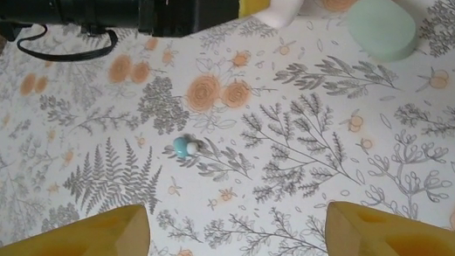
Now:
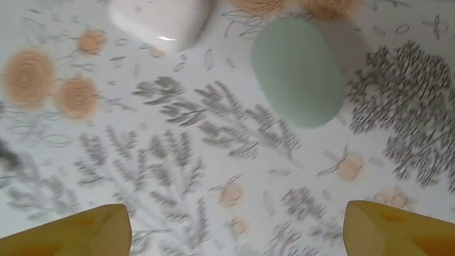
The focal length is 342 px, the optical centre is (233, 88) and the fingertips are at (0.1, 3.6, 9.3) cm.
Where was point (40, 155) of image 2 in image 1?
[217, 136]
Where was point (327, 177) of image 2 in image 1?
[424, 91]
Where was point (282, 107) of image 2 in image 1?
[377, 52]
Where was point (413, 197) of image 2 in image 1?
out of view
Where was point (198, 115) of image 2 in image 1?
[320, 79]
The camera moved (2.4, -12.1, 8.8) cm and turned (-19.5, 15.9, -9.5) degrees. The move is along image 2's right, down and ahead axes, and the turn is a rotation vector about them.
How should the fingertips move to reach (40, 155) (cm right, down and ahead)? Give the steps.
Match in image 1: (217, 136)
Lens distortion: small
With the camera's turn undone = (217, 136) rotated by (19.5, -15.9, 9.5) degrees = (118, 6)
Parallax in y = 6 − 155 = -149 px
Pixels from centre = 6 − 88 = -82 px
Depth = (focal length × move down − pixels from centre × move ahead) ÷ parallax = (342 × (-12.1) − (-82) × 8.8) ÷ (-149) = (-4138.2 − (-721.6)) ÷ (-149) = -3416.6 ÷ (-149) = 22.9 cm
Right of the camera ≈ -13.0 cm
Down from the camera ≈ 4.6 cm
From the fingertips = (right, down, depth) − fingertips = (-13.0, 4.6, 22.9) − (0.1, 3.6, 9.3) = (-13.1, 1.0, 13.6) cm
If I closed now, would that point be between the fingertips? no
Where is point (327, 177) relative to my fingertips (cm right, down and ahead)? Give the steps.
Match in image 1: (424, 91)
Lens distortion: small
With the camera's turn undone = (424, 91) rotated by (19.5, -15.9, 9.5) degrees = (325, -1)
Parallax in y = -1 − 177 = -178 px
Pixels from centre = -1 − 88 = -89 px
Depth = (focal length × move down − pixels from centre × move ahead) ÷ parallax = (342 × (-12.1) − (-89) × 8.8) ÷ (-178) = (-4138.2 − (-783.2)) ÷ (-178) = -3355 ÷ (-178) = 18.8 cm
Right of the camera = (x − centre x) × depth ÷ focal length = (327 − 233) × 18.8 ÷ 342 = 5.2 cm
Down from the camera = (y − centre y) × depth ÷ focal length = (177 − 88) × 18.8 ÷ 342 = 4.9 cm
From the fingertips = (right, down, depth) − fingertips = (5.2, 4.9, 18.8) − (0.1, 3.6, 9.3) = (5.1, 1.3, 9.5) cm
If I closed now, would that point be between the fingertips? no
